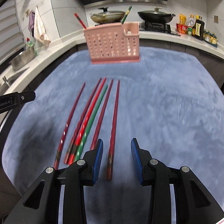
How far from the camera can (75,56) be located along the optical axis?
0.492m

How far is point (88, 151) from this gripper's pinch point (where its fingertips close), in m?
0.043

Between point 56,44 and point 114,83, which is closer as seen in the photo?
point 114,83

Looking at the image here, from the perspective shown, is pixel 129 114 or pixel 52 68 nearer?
pixel 129 114

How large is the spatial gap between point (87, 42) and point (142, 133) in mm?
346

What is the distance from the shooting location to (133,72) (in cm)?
30.1

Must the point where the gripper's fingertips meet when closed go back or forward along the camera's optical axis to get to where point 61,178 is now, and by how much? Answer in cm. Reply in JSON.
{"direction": "back", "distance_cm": 6.3}

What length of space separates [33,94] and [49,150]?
0.376 ft

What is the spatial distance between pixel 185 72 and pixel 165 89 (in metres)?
0.145

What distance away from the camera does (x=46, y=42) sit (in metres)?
0.636

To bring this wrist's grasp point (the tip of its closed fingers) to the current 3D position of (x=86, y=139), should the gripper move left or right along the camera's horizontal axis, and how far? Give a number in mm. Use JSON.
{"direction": "left", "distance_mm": 55}

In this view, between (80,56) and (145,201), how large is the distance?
0.593m

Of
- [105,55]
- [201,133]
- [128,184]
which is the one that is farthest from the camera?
[105,55]

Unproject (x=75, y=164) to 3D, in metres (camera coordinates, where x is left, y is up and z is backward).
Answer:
(0.029, -0.042, -0.074)

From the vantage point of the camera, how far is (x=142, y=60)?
0.348m

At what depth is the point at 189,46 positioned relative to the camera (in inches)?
19.06

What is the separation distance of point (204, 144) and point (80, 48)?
0.894 m

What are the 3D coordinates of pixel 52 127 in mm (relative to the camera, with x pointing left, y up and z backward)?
(138, -34, -219)

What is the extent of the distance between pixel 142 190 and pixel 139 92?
8.00 inches

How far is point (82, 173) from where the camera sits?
0.228 ft

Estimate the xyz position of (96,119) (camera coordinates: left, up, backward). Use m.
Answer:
(0.031, -0.015, -0.213)

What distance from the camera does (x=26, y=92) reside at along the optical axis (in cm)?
13.6

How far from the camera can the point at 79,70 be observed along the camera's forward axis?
368mm

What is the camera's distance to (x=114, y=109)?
8.75 inches

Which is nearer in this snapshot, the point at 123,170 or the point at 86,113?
the point at 123,170

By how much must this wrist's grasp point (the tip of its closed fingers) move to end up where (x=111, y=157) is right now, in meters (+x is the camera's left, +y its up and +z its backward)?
(0.009, -0.031, -0.030)

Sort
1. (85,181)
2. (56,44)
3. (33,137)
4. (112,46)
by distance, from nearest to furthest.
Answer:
1. (85,181)
2. (33,137)
3. (112,46)
4. (56,44)
